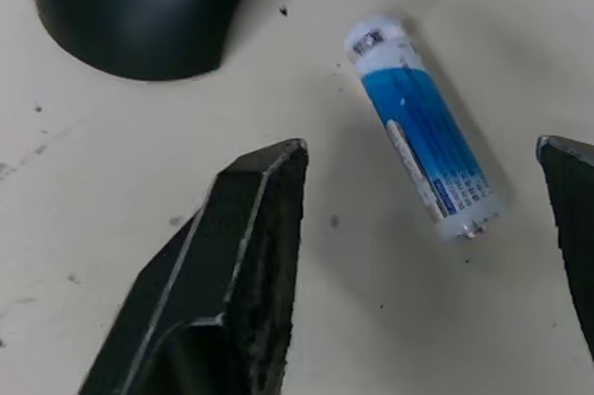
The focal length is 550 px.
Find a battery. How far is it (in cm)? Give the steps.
Pixel: (428, 140)
Endpoints: (367, 20), (478, 235)
Apparent size = √((478 - 367)² + (235 - 20)²) = 242 px
Real size ≈ 5.2 cm
Depth = focal length · real size / apparent size = 550 · 5.2 / 242 = 11.8 cm
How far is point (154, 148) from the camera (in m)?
0.11
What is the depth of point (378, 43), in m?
0.12
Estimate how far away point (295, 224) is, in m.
0.10
